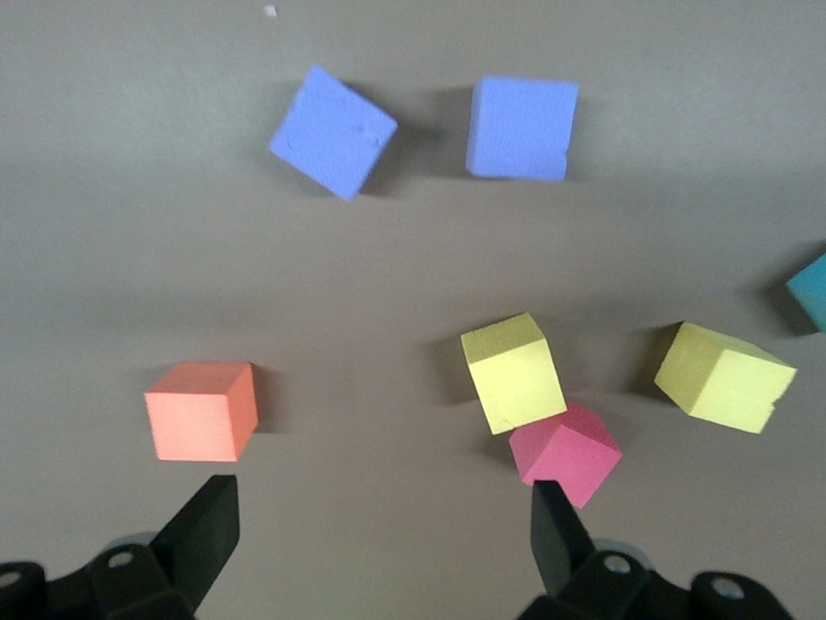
would the gripper's fingertips end up beyond the orange block near <201, 406> after going 96 mm forward? Answer yes or no.
No.
Keeping the yellow block near <506, 354> where it is, which way must the orange block near <201, 406> be moved to reach it, right or left?
Right.
In the photo, compared with the red matte foam cube near <569, 448>, is the yellow block near <506, 354> down or up?
Up.
To place the red matte foam cube near <569, 448> at the orange block near <201, 406>, which direction across the image would it travel, left or right?
Left.
Hey, if I nudge the gripper 100 mm forward, are the fingertips going to end up short of the red matte foam cube near <569, 448>? Answer yes or no.
Yes.
